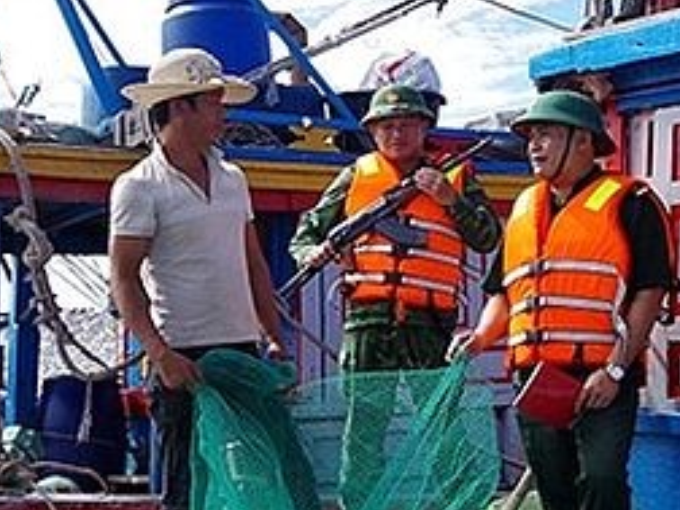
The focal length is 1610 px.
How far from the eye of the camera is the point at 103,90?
382 inches

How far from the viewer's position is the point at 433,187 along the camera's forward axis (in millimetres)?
6211

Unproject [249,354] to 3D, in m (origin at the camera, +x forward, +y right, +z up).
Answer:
(4.69, -0.26, -0.29)

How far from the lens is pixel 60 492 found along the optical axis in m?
6.92

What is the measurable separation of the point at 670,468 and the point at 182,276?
187 centimetres

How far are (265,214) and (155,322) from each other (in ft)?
14.3

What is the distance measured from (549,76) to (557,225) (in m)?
0.86

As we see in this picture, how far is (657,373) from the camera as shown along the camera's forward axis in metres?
5.50

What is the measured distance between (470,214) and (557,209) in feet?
3.64

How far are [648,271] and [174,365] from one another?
5.08 feet

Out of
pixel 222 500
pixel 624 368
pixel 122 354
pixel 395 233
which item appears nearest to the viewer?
pixel 222 500

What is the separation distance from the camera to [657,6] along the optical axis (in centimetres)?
555

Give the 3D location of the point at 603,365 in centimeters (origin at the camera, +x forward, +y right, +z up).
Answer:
(506, 83, -35)

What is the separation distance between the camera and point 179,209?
15.2 ft

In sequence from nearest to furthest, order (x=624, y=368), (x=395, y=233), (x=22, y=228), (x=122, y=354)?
1. (x=624, y=368)
2. (x=395, y=233)
3. (x=22, y=228)
4. (x=122, y=354)

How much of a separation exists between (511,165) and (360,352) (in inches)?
132

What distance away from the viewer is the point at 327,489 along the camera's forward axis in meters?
4.40

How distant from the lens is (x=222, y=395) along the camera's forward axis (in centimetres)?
439

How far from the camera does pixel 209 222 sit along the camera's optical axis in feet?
15.3

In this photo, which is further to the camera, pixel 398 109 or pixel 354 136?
pixel 354 136

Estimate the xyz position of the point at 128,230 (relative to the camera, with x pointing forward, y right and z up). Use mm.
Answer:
(4585, -583, 67)

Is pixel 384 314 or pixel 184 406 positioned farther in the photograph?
pixel 384 314

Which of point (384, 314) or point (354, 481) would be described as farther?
point (384, 314)
